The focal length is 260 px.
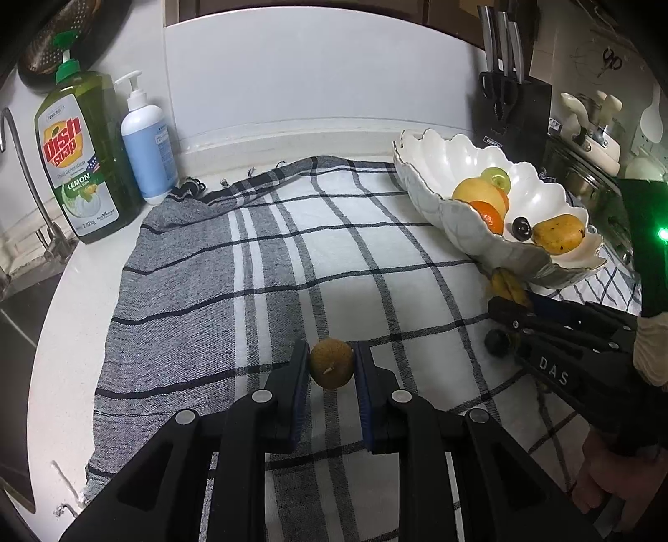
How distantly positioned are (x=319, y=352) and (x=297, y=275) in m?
0.104

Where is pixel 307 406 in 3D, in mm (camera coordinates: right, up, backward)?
(-14, -70, -135)

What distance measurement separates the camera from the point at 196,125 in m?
0.275

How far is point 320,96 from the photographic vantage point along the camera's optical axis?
300mm

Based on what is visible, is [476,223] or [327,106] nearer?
[476,223]

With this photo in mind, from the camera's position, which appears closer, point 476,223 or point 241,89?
point 476,223

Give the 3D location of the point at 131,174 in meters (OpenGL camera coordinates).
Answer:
(-0.253, 0.138, -0.231)

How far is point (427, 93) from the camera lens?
0.323 metres

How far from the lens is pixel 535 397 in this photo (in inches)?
5.25

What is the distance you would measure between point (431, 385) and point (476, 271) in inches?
4.99

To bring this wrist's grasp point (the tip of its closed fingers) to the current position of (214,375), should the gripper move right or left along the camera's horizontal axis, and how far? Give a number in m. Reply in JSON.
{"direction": "left", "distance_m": 0.073}

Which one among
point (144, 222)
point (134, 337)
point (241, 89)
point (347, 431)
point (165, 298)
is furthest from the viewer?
point (241, 89)

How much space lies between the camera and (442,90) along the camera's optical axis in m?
0.320

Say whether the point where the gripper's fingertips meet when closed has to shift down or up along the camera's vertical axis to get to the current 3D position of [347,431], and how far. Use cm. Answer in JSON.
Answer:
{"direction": "down", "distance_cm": 4.8}

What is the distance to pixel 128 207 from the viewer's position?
0.786ft

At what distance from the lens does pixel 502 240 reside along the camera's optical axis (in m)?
0.154

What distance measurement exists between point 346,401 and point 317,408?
17mm

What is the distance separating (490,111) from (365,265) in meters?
0.385

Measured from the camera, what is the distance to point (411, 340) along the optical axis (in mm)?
168

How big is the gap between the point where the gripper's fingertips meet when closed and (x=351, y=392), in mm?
33

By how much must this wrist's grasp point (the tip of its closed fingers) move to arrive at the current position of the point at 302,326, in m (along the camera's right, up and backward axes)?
(-0.019, 0.005, -0.041)

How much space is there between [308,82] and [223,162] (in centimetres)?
16.8

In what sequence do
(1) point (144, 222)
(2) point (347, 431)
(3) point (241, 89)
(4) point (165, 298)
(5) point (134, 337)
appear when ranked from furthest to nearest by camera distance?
(3) point (241, 89), (1) point (144, 222), (4) point (165, 298), (5) point (134, 337), (2) point (347, 431)

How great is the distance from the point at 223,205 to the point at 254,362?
0.177m

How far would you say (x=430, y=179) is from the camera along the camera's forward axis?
301mm

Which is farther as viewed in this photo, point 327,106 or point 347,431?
point 327,106

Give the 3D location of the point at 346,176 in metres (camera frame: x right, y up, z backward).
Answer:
(0.019, 0.136, -0.308)
